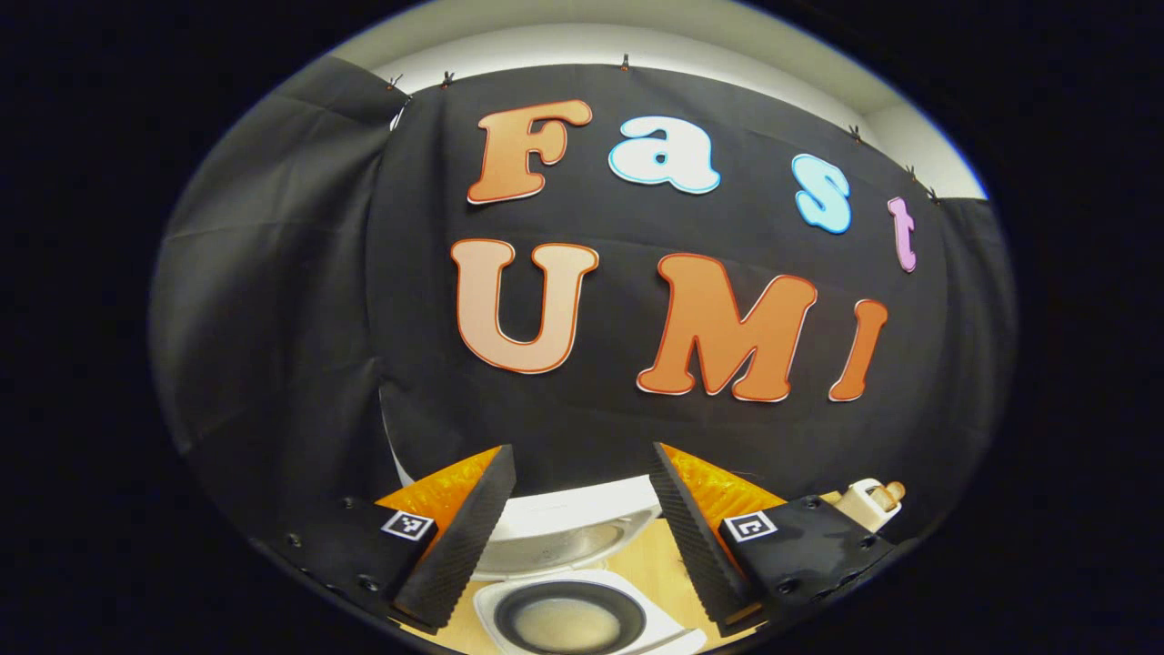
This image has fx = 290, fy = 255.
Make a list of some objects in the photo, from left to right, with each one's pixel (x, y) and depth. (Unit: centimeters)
orange letter: [480, 263]; 57.8 cm
orange letter: [506, 174]; 52.8 cm
light blue letter: [682, 159]; 47.6 cm
orange letter: [703, 313]; 52.3 cm

